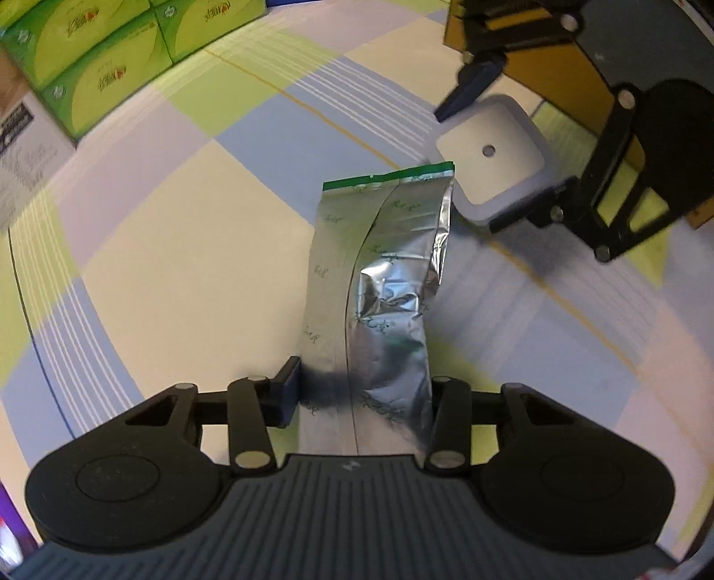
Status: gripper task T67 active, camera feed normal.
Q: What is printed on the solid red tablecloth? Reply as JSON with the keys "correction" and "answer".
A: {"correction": "The tablecloth isn't solid red; it has pastel patches of blue, cream, green and lilac.", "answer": "It is printed with a checked pattern and thin stripes."}
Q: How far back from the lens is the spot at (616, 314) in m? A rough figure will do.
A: ~0.18 meters
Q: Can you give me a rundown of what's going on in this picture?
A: A black gripper is at the bottom of the view, with its fingers on either side of a shiny foil packet on a patterned cloth. Another black jointed mechanism with a pale rounded-square pad reaches in from the upper right. Some boxes sit at the upper left edge.
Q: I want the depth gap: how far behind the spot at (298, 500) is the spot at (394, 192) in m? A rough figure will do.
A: ~0.08 meters
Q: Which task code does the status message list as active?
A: The active task code is T67.
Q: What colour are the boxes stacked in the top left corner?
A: Bright green
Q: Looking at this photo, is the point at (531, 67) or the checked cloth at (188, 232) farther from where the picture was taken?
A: the point at (531, 67)
